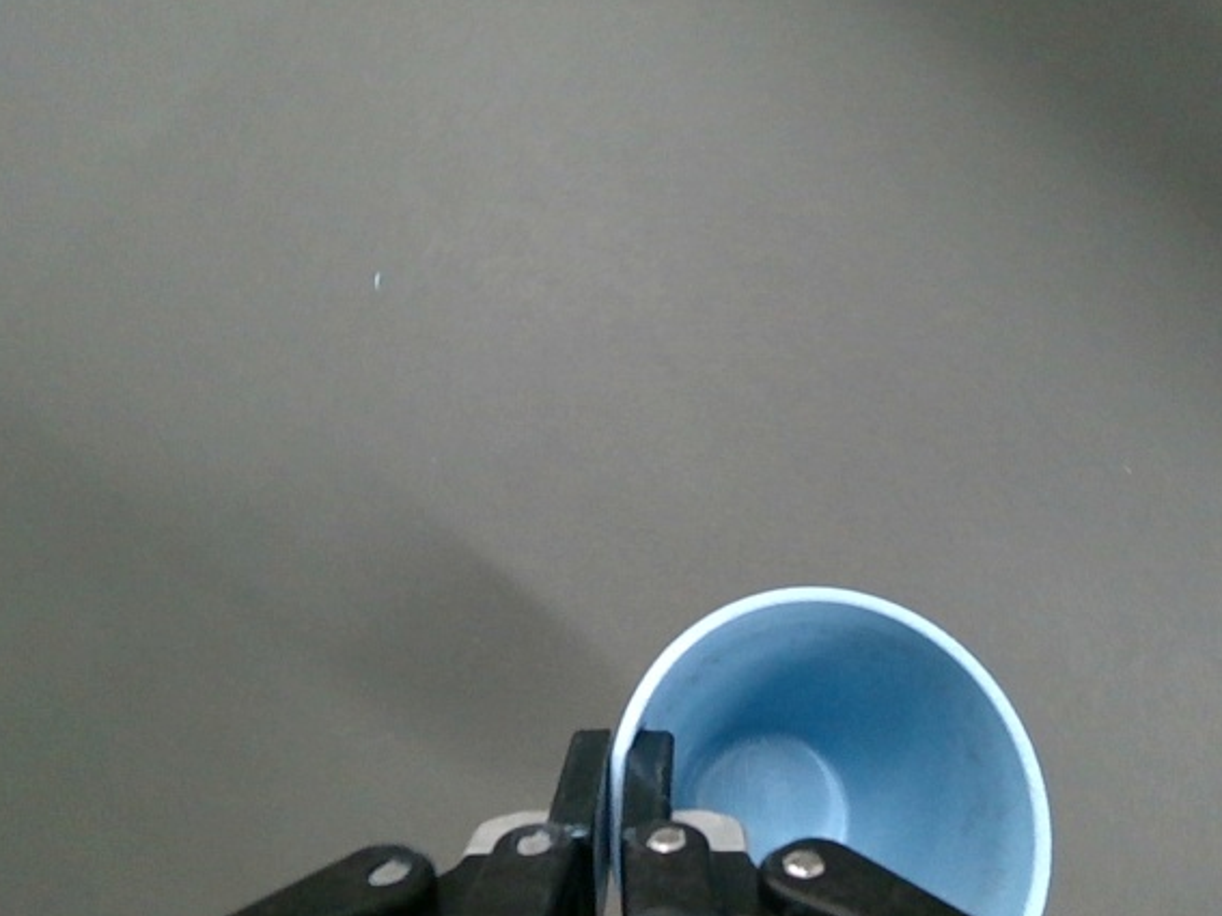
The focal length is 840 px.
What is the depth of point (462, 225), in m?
0.403
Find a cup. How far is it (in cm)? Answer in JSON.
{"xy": [886, 753], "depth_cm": 19.5}
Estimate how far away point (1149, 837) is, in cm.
36.5
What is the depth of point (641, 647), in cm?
38.0
